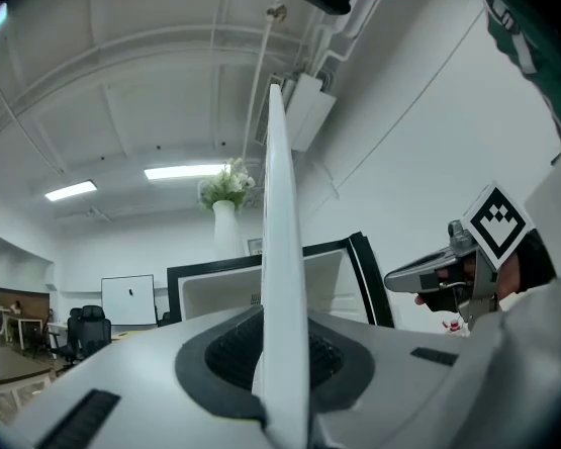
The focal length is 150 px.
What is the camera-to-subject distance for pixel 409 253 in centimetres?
120.1

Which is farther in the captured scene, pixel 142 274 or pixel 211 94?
pixel 142 274

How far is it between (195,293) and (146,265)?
10.497 feet

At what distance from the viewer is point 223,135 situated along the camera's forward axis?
215.1 centimetres

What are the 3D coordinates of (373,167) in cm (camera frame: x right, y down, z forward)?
(102.7, -63.1, 151.2)

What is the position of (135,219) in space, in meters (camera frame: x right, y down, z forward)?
(-3.164, -0.132, 2.534)

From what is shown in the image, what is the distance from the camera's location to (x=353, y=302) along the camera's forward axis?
0.328 metres

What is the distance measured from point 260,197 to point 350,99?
2533mm

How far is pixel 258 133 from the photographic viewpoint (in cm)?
184.8

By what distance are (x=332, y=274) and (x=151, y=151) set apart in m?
2.960

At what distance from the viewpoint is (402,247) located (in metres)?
1.271

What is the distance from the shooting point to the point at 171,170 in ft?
5.652

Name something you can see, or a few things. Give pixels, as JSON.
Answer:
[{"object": "shelf", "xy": [279, 279]}]

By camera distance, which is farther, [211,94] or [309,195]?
[309,195]

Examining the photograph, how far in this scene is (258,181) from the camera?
3.019 m

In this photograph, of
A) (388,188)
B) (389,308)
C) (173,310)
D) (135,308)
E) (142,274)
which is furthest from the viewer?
(142,274)

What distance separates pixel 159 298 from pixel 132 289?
568 mm

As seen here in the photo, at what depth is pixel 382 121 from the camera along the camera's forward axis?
4.223 feet
